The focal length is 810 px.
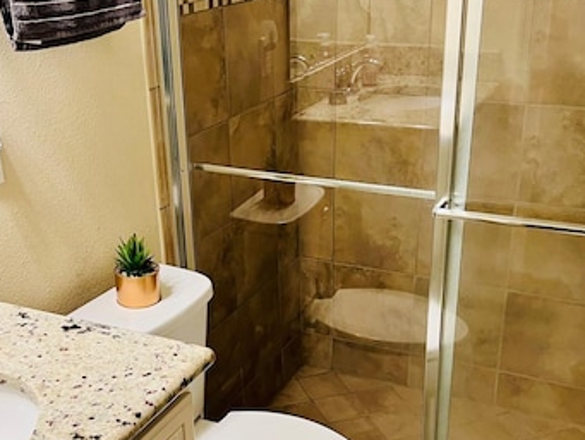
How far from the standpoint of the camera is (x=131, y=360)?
1.24 meters

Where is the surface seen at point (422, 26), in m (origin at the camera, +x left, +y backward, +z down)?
(-0.38, -2.45, -0.57)

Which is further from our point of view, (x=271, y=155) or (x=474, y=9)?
(x=271, y=155)

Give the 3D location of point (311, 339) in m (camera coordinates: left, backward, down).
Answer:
(-0.06, -2.74, 0.41)

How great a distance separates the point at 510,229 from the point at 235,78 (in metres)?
0.88

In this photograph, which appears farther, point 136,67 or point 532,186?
point 532,186

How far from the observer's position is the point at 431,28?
2.44 meters

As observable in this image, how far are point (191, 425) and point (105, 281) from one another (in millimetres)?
720

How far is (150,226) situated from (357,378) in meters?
0.96

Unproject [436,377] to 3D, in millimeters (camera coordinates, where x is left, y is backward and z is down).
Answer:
(-385, -2141, 420)

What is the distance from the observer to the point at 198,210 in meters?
2.27

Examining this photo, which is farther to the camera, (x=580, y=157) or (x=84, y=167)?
(x=580, y=157)

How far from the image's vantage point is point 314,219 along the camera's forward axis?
2.52m

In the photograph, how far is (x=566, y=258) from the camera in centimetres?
230

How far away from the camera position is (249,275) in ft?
8.38

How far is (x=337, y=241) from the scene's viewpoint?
257 cm

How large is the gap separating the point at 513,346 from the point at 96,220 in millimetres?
1281

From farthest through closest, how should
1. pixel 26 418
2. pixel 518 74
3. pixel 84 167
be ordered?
pixel 518 74 → pixel 84 167 → pixel 26 418

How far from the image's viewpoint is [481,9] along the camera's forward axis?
1931 millimetres

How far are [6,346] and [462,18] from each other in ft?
3.99

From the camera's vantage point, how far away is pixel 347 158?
8.43 ft

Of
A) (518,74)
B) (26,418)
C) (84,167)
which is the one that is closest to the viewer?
(26,418)

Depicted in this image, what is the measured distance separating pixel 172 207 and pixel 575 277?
1.16m
